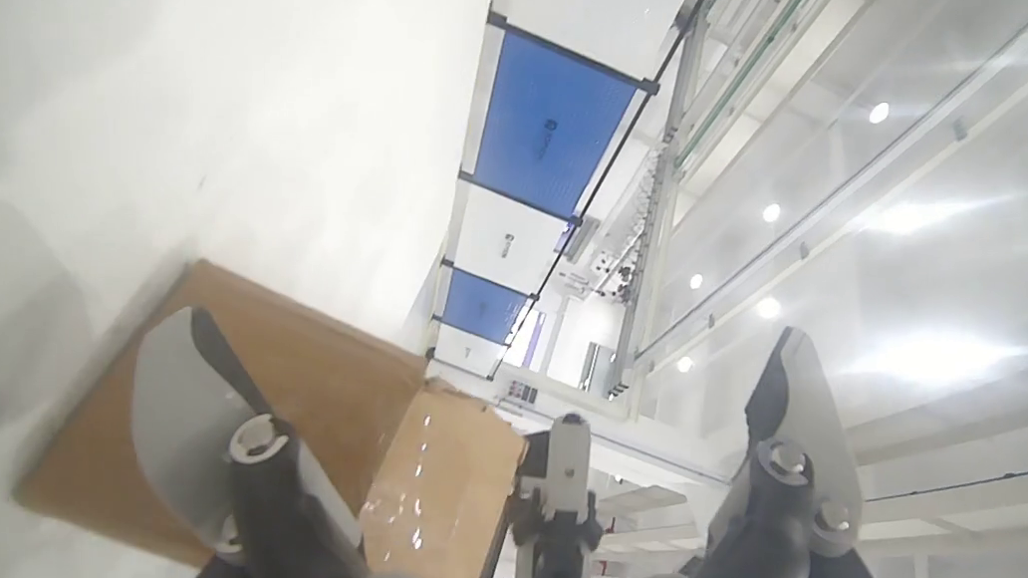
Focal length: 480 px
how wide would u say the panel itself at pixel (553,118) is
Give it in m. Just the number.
0.93
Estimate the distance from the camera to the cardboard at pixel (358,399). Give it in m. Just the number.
0.14
